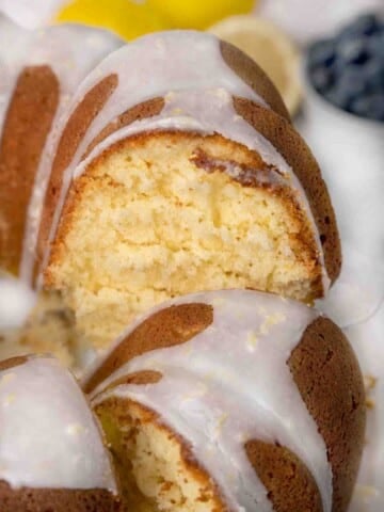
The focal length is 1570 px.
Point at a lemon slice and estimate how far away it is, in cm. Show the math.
Pixel: (266, 52)
Endpoints: (232, 16), (301, 96)
Size in pixels = sqrt((301 - 232)^2 + (96 - 16)^2) = 106 px
Real size: about 4.8 cm
Distance = focal length * real size / size in pixels = 1570 * 4.8 / 106 = 71.1 cm
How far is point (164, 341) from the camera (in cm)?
50.5
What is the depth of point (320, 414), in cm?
49.5
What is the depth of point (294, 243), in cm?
52.6
